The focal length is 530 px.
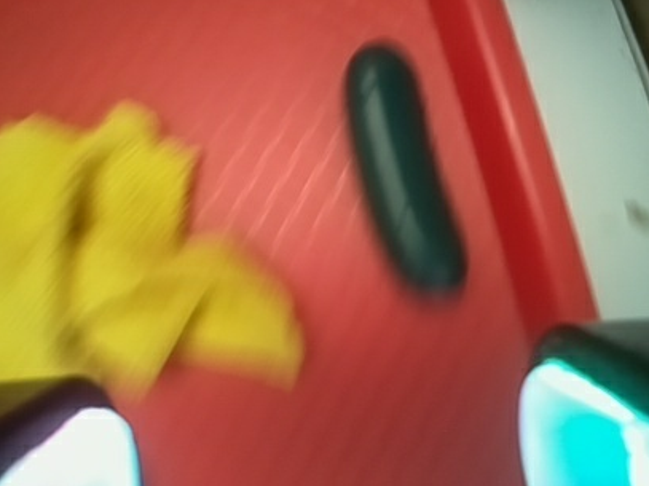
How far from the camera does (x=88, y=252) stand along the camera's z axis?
0.435ft

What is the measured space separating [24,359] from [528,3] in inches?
7.08

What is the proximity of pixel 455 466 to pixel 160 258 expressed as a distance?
10.2 centimetres

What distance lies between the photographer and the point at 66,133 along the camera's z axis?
156 mm

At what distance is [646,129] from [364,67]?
9.2 cm

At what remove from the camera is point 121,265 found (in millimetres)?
131

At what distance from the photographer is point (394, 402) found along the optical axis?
0.502ft

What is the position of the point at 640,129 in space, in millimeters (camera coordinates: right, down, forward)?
(97, -35, 156)

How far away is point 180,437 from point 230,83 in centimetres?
10.5

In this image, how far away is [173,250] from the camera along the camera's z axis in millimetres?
140

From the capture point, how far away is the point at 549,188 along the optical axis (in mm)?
135

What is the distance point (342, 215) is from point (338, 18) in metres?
0.060

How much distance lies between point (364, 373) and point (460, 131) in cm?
7.6

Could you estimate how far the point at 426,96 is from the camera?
15.4cm

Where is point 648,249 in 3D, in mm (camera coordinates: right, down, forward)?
(98, 2, 155)

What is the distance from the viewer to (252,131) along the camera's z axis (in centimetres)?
15.5

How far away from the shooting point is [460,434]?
0.501ft

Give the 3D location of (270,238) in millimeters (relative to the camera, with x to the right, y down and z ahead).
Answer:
(-16, -1, 155)
